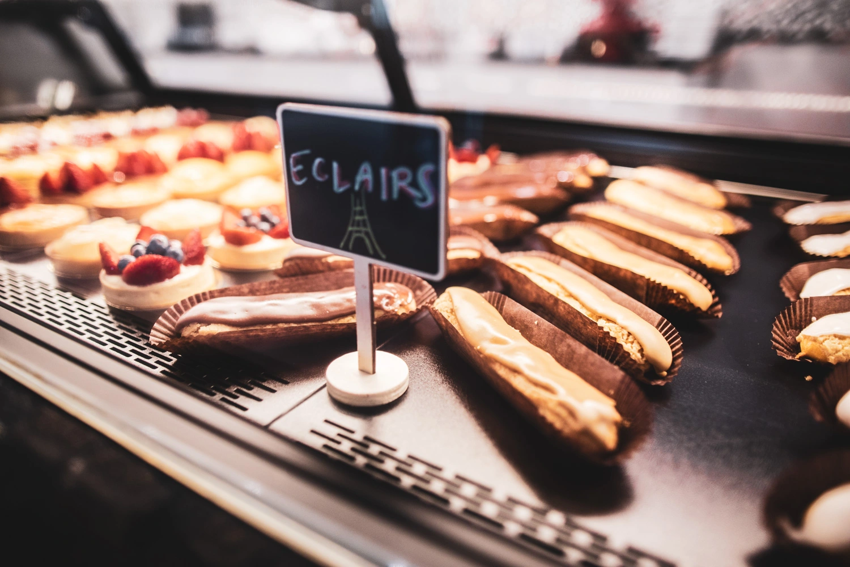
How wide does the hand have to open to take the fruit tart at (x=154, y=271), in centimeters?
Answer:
6.7 cm
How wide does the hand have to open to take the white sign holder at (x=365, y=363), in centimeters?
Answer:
3.7 cm
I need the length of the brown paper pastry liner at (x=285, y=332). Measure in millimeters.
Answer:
148 mm
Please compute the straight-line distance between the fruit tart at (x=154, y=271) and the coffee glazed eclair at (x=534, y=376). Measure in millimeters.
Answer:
234 mm
